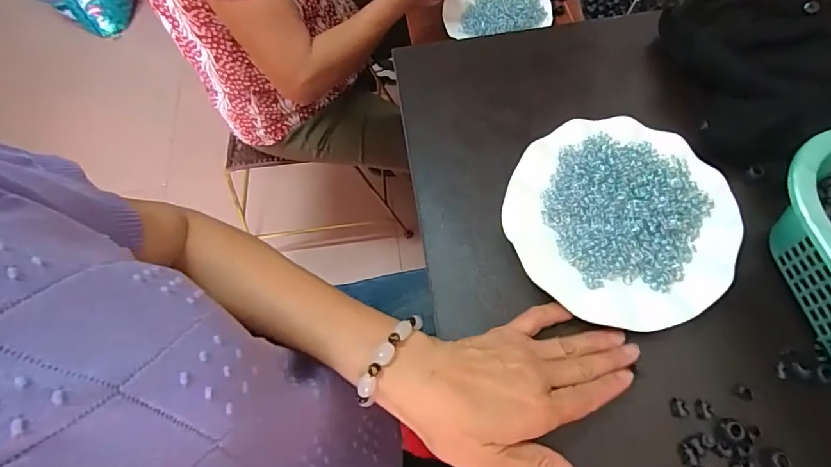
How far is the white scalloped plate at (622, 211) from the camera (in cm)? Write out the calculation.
Edge pixels: (502, 223), (743, 223)
Physical size ≈ 20.3 cm
Size in pixels = 743 − 502 = 241 px
Focal length ≈ 470 px
Depth = focal length × physical size ÷ size in pixels = 470 × 20.3 ÷ 241 = 39.6 cm
